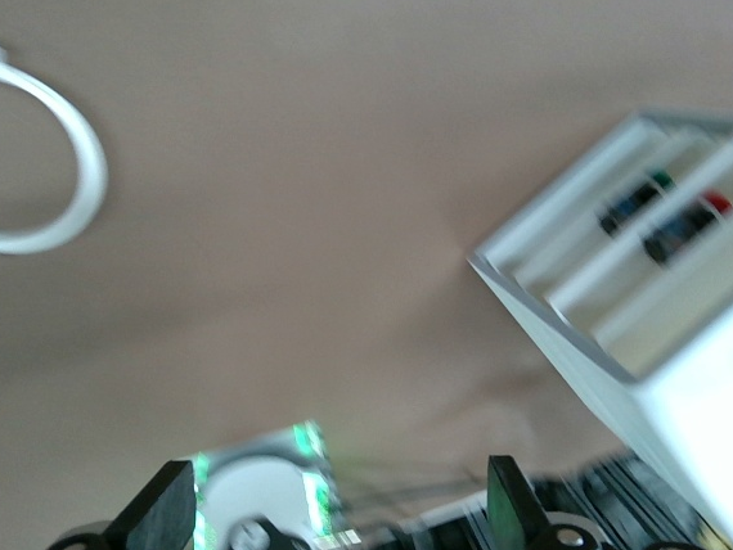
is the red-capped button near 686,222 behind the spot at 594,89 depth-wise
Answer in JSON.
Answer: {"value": false}
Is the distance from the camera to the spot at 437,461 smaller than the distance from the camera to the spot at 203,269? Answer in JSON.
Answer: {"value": false}
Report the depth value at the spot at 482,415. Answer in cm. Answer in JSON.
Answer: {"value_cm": 74.0}
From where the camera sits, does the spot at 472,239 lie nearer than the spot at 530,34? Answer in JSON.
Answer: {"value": false}
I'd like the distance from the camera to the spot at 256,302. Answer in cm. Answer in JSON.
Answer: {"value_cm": 57.1}
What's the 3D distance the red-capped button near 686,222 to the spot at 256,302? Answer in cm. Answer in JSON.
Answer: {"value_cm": 44.7}
